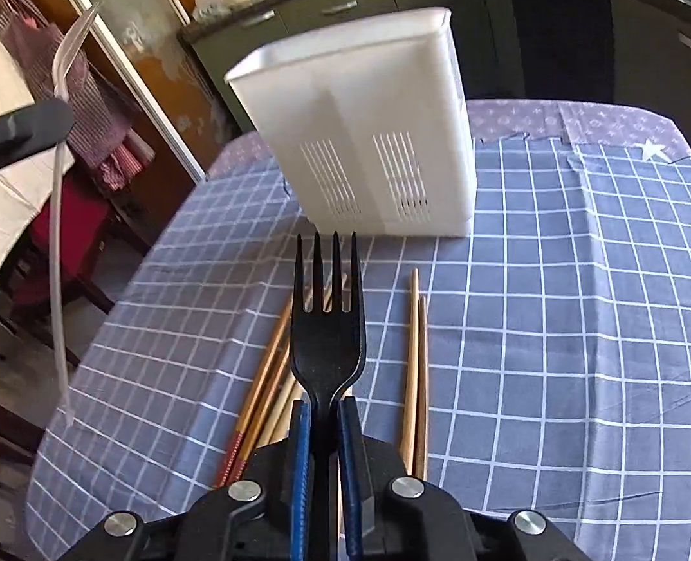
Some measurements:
If you stretched a string from the surface at column 369, row 53 straight to the surface at column 73, row 511, how long would it be?
=> About 0.397 m apart.
I want to know how far the surface at column 73, row 511 is from the camera.
=> It's roughly 0.231 m from the lens.
Can you tell me which is farther away, the surface at column 453, row 255 or the surface at column 230, row 129?
=> The surface at column 230, row 129 is the farther one.
How far does the surface at column 552, row 430 lie from the point of view of this shot?
=> 0.183 m.
camera to the surface at column 41, row 370 distance pls
=> I'd say 1.574 m.
